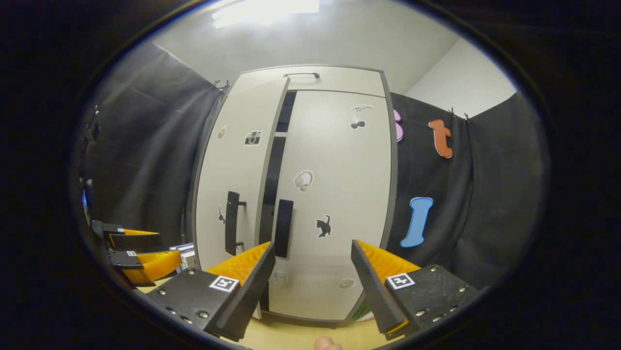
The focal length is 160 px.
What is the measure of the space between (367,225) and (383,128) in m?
0.27

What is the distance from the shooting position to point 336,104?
0.36 metres

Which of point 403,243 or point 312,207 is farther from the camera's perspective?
point 403,243

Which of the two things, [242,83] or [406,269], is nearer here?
[406,269]

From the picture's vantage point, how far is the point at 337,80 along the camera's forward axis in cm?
37.5

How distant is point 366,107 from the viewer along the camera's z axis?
0.35 metres

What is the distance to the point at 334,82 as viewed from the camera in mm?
375

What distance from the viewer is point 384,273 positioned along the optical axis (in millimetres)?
80

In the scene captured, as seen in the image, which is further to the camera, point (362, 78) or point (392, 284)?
point (362, 78)

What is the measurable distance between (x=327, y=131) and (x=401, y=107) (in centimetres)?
65.5

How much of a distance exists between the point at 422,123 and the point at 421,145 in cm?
15.9

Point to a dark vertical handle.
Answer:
(284, 228)

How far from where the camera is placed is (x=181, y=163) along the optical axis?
1.902ft

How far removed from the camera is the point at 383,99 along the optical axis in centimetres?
35.1

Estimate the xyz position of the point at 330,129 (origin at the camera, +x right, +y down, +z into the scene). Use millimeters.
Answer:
(46, -132, 352)

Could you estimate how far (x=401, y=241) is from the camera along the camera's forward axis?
0.66 m

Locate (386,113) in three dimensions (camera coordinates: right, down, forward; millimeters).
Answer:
(200, -195, 345)

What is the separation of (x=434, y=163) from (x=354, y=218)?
2.201 ft
